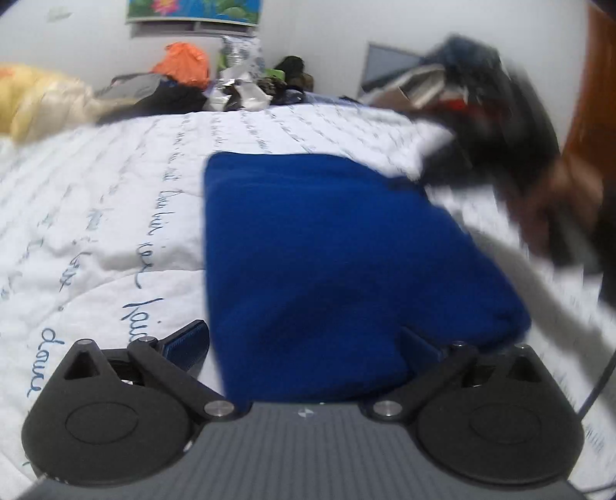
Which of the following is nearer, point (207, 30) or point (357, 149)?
point (357, 149)

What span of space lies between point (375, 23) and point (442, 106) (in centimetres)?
109.7

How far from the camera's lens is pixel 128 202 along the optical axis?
244mm

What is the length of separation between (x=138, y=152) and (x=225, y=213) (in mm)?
275

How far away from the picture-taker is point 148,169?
312 mm

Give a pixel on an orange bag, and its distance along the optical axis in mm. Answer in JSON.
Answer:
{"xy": [185, 65], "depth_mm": 1113}

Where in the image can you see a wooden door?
(593,96)

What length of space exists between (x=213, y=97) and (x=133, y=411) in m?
0.849

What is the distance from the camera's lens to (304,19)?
2048 millimetres

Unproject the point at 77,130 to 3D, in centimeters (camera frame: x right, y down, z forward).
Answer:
(-51.7, -28.9, 45.8)

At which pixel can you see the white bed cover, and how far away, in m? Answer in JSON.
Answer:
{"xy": [116, 192], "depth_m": 0.258}

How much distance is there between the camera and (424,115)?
142.5 centimetres

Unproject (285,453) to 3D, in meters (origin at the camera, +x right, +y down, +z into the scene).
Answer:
(-0.003, 0.038, 0.046)

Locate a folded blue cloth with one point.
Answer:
[327, 250]

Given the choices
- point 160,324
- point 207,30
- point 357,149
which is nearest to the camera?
point 160,324

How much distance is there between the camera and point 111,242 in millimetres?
190

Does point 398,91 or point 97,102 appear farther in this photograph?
point 398,91

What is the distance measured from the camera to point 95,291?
0.507 ft

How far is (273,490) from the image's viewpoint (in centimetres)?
3.7

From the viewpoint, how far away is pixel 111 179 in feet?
0.925

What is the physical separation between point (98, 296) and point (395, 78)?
6.588ft
